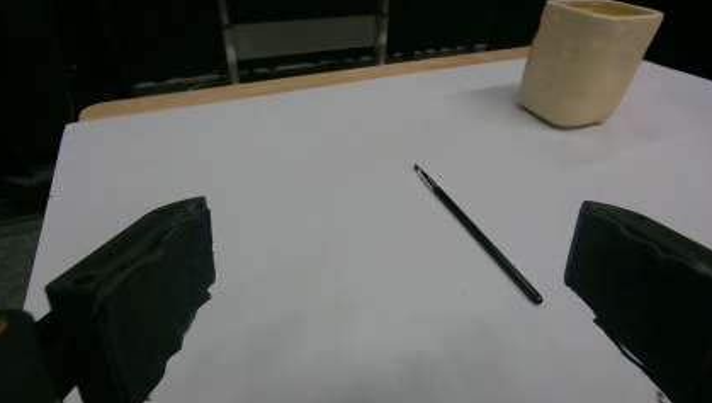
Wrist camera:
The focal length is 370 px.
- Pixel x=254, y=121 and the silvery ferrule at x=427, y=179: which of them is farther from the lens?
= pixel x=254, y=121
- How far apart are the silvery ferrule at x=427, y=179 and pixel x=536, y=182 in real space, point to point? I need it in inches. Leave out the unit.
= 3.7
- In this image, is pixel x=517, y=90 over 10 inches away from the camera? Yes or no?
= yes
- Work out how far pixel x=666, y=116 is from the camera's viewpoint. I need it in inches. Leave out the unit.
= 16.9
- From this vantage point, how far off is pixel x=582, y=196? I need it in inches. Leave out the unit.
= 11.7
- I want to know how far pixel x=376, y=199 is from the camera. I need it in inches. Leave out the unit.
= 11.1
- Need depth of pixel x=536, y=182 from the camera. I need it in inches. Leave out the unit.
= 12.2
